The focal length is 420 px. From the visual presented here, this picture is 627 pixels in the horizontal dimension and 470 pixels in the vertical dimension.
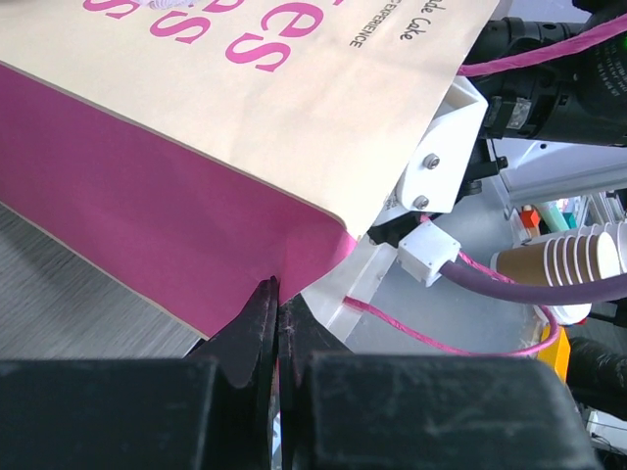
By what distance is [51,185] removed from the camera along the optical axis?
6.82 inches

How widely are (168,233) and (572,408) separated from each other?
0.14 meters

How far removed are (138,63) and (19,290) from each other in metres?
0.22

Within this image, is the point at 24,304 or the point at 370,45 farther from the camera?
the point at 24,304

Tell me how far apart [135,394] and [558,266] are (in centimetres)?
72.4

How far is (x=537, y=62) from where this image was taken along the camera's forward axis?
0.18 m

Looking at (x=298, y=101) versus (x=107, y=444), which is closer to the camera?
(x=107, y=444)

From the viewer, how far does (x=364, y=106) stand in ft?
0.41

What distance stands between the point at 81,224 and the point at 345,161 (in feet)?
0.44

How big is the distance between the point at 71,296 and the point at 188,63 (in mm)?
234

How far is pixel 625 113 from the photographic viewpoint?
0.606 ft

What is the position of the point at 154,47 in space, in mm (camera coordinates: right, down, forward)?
(-53, -63, 137)

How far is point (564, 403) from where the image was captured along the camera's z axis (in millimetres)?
34

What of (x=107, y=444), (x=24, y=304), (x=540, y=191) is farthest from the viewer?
(x=540, y=191)

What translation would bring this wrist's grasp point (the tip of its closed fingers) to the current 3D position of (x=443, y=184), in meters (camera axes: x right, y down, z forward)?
(0.063, -0.038, 0.017)

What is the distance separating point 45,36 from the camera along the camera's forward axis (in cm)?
14.0

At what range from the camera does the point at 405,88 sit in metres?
0.13

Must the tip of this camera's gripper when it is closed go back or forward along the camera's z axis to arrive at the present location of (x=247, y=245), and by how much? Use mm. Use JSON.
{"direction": "back", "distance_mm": 20}

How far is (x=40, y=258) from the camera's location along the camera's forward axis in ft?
0.93

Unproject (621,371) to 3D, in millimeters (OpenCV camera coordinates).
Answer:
(1937, 862, 2784)

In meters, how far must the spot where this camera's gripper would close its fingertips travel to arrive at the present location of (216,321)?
0.04

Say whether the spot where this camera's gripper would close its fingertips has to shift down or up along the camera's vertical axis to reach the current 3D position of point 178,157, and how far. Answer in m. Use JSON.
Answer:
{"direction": "up", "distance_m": 0.041}

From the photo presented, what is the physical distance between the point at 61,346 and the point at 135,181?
0.21 meters

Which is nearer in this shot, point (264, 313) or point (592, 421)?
point (264, 313)

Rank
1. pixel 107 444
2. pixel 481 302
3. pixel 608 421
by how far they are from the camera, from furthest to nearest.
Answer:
1. pixel 608 421
2. pixel 481 302
3. pixel 107 444

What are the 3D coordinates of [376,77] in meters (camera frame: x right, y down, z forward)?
(0.019, -0.048, 0.131)

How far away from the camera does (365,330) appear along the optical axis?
507mm
